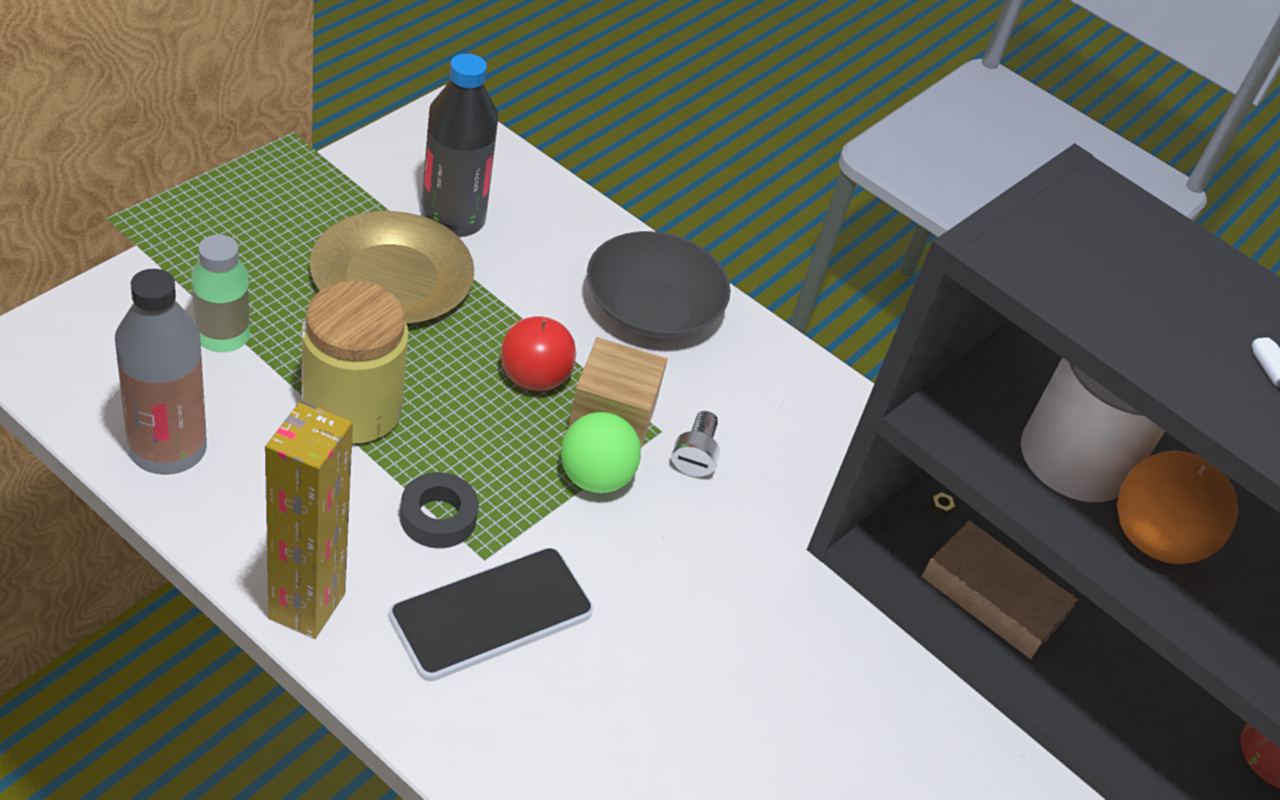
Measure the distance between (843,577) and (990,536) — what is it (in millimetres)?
122

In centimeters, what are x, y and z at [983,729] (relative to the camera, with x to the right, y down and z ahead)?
(25.6, 24.6, 115.1)

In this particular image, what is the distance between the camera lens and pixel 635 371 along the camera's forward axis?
125.1 centimetres

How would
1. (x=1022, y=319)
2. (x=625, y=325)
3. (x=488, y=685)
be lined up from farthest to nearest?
1. (x=625, y=325)
2. (x=488, y=685)
3. (x=1022, y=319)

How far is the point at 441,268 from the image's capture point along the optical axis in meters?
1.37

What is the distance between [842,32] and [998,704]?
2.38 m

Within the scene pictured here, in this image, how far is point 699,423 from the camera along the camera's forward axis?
1275mm

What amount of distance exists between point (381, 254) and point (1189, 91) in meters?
2.52

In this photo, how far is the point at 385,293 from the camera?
1193mm

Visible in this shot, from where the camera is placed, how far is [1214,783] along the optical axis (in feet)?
3.72

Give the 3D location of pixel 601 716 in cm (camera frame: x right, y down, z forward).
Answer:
(-2.8, 22.7, 110.4)

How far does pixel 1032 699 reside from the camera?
3.794 ft

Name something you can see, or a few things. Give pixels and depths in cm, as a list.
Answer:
- plate (397, 260): 137.5 cm

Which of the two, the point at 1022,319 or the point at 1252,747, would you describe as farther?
the point at 1252,747

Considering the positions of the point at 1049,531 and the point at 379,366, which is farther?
the point at 379,366

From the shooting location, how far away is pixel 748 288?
2.71m

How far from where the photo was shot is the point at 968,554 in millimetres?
1208

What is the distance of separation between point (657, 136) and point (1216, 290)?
203.0 centimetres
